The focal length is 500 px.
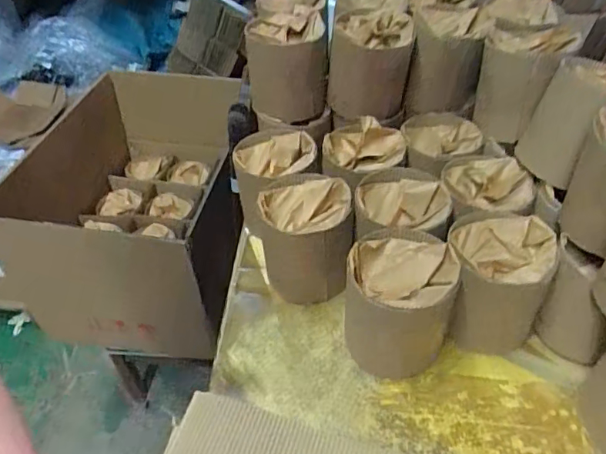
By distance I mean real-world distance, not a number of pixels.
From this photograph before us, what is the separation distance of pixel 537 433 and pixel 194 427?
1.057 feet

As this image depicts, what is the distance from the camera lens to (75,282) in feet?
2.96

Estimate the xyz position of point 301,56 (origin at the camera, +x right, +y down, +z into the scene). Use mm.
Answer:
(-2, -269, 783)

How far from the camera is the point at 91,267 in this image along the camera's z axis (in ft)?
2.84

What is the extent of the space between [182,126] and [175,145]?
69 millimetres

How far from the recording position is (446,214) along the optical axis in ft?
1.80

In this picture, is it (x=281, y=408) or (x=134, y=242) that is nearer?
(x=281, y=408)

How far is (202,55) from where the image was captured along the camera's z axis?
1658 mm

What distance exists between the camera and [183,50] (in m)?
1.74

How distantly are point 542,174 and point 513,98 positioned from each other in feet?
0.35

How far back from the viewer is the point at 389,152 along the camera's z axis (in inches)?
24.90

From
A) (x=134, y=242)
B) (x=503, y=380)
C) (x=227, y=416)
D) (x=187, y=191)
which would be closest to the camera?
(x=227, y=416)

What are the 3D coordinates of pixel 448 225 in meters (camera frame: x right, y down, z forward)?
(0.159, -0.001, 0.542)

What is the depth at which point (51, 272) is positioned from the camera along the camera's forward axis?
889 mm

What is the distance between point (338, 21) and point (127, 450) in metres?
1.27

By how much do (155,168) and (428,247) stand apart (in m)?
0.92

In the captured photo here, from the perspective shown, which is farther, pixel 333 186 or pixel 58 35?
pixel 58 35

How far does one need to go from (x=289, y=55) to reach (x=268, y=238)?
30.8 centimetres

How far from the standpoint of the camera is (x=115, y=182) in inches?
47.41

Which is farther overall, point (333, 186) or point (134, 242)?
point (134, 242)

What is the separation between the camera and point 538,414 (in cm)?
48.4

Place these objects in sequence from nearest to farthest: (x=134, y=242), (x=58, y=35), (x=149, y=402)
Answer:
(x=134, y=242)
(x=149, y=402)
(x=58, y=35)

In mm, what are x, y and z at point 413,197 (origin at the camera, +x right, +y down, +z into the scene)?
(128, -34, 573)
